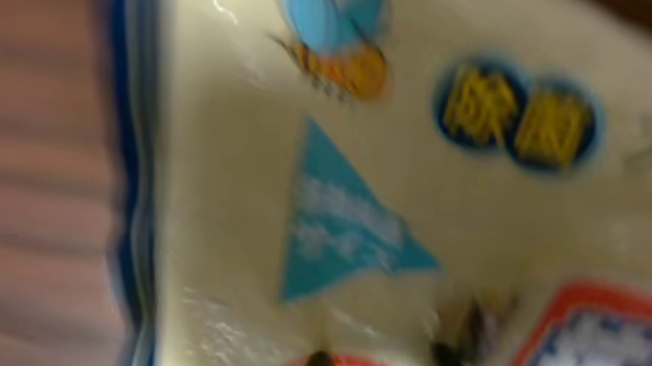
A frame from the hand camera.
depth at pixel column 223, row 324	11 centimetres.
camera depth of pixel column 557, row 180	10 centimetres.
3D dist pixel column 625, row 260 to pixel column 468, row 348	4 centimetres.
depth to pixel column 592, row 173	10 centimetres.
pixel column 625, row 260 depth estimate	10 centimetres.
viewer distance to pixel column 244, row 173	11 centimetres.
